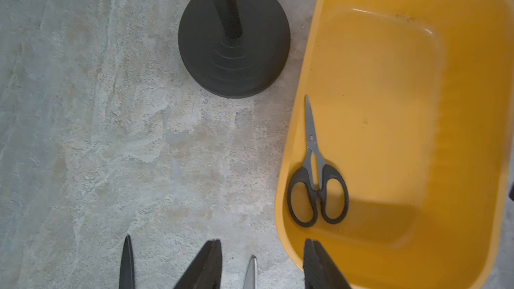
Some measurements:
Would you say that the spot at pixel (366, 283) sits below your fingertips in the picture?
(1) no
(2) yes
2
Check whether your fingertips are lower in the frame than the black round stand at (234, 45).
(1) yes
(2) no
1
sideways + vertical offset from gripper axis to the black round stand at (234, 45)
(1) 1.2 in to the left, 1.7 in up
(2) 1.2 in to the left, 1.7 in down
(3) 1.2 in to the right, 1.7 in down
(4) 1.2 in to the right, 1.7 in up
1
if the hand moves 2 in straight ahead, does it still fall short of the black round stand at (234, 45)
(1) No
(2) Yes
2
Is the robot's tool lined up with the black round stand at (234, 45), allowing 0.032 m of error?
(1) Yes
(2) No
2
